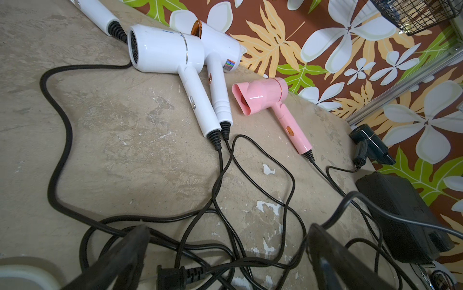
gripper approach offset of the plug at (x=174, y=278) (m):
0.018
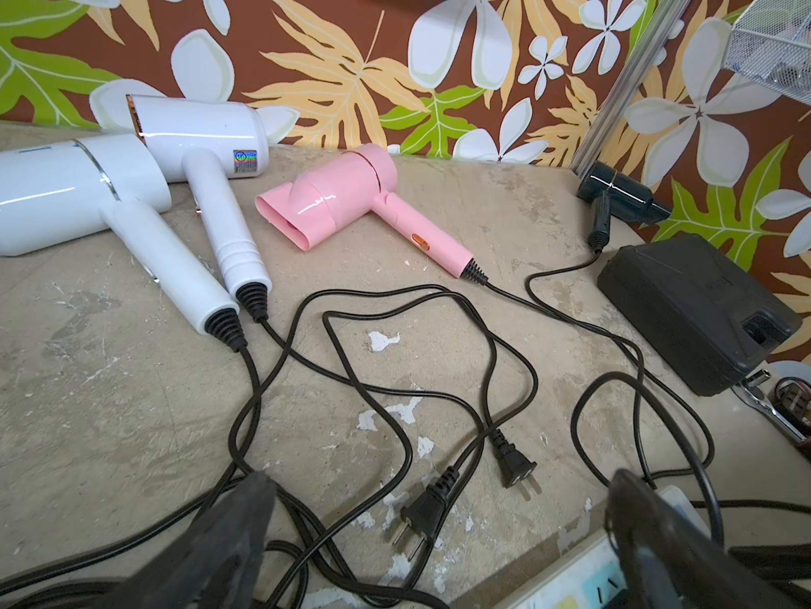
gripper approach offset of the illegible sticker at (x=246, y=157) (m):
0.335
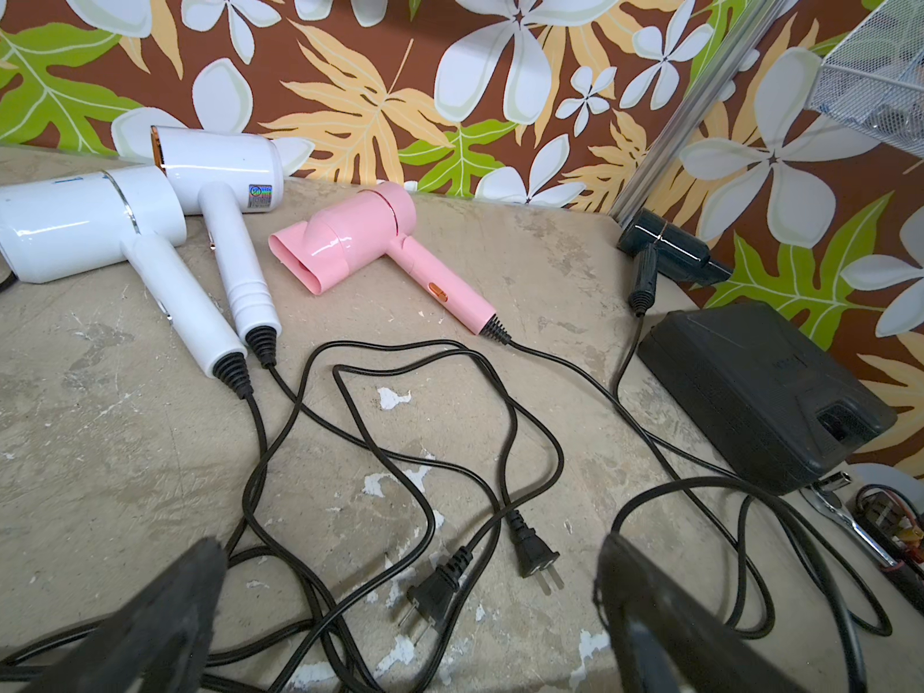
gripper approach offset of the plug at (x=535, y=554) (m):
0.116
